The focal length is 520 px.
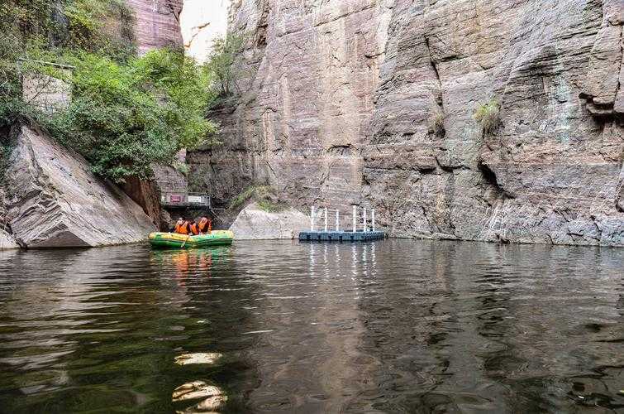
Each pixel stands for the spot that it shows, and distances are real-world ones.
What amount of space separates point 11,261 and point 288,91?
2735 cm

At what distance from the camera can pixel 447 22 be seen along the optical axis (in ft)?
93.7

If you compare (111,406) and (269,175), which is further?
(269,175)

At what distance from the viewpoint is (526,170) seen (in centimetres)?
2330

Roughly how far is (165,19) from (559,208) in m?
45.7

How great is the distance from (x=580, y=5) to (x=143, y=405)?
24315 millimetres

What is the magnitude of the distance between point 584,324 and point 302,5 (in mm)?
36341

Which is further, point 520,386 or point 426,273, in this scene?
point 426,273

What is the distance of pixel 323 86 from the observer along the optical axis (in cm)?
3644

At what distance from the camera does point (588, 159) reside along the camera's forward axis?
828 inches

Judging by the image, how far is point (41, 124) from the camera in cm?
2300

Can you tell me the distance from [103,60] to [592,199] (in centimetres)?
2404

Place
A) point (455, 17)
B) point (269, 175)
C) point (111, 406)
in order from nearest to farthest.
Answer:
point (111, 406) → point (455, 17) → point (269, 175)

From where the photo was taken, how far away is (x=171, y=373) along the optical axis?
3867 millimetres

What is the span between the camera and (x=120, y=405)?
321 cm

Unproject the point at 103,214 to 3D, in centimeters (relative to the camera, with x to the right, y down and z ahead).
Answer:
(-875, 29, 2183)

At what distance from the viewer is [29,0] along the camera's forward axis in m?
19.3

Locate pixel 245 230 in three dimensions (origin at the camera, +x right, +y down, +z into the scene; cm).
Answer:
(-402, 142, 3123)

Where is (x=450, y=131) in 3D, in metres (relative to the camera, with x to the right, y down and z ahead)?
(7.45, -4.08, 28.08)

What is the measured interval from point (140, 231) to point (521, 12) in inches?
844

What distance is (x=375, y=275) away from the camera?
1045 centimetres

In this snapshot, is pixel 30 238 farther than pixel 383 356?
Yes

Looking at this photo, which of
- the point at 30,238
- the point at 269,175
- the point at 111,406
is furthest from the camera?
the point at 269,175
